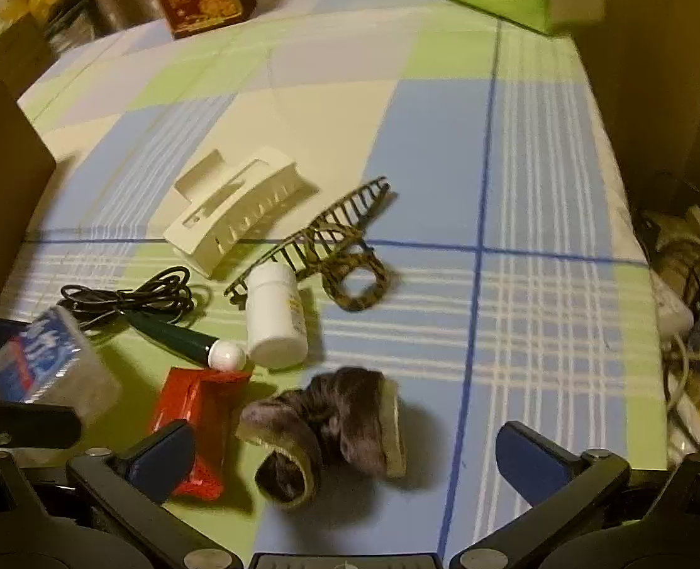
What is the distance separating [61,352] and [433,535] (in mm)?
172

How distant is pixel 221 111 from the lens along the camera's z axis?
38.1 cm

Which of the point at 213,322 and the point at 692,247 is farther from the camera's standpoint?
the point at 692,247

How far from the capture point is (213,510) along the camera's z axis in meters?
0.184

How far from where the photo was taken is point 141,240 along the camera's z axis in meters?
0.302

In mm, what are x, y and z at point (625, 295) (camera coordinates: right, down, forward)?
(139, 4, 207)

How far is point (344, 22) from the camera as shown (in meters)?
0.447

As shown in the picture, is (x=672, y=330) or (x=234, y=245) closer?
(x=234, y=245)

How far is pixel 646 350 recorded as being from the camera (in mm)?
188

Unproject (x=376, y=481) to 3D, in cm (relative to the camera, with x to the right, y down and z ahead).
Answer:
(1.1, 8.1, 18.1)

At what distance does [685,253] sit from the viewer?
0.545m

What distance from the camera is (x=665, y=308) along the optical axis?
0.463 metres

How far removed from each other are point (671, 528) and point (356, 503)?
14.2 cm

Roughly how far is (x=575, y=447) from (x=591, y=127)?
8.67 inches

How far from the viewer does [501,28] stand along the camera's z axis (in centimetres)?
38.3

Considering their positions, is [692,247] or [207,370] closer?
[207,370]

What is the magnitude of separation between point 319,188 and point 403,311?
4.24 inches
